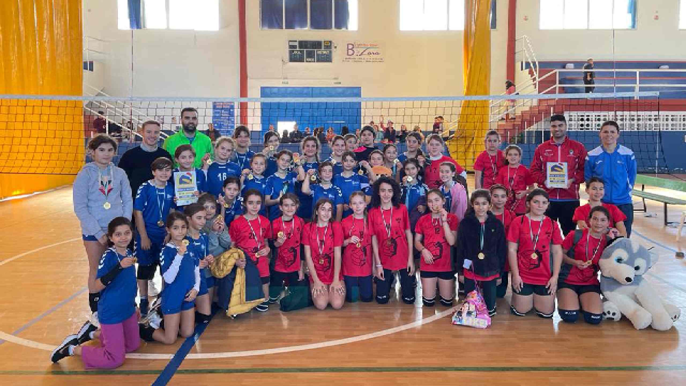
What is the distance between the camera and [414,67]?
68.1 feet

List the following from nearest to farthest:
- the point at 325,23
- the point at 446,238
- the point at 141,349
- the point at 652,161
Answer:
1. the point at 141,349
2. the point at 446,238
3. the point at 652,161
4. the point at 325,23

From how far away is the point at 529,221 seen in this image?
505 cm

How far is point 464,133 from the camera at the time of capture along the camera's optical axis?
15.9 metres

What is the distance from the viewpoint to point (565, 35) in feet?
68.1

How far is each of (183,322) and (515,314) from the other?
3062mm

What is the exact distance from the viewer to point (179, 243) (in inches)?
174

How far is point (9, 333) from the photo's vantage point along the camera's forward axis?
15.1ft

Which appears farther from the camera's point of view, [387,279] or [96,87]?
[96,87]

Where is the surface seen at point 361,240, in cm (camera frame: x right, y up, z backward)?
(18, -49, -539)

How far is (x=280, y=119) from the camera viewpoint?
20500 mm

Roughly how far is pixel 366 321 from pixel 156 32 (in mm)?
18411

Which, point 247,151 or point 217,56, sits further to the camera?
point 217,56

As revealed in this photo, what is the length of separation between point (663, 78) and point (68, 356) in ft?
69.8

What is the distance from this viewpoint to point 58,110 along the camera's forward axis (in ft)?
45.6

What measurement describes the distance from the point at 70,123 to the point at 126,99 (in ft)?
21.3

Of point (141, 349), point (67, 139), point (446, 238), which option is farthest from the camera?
point (67, 139)

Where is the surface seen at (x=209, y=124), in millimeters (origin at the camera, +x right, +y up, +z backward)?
(-4167, 2123, -16469)

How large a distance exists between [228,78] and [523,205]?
16533 millimetres

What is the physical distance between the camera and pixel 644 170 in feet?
55.4

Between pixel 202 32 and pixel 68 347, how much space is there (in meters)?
18.1

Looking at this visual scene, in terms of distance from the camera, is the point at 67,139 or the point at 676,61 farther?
the point at 676,61

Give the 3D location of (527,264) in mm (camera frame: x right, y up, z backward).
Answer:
(1759, -682, -5035)
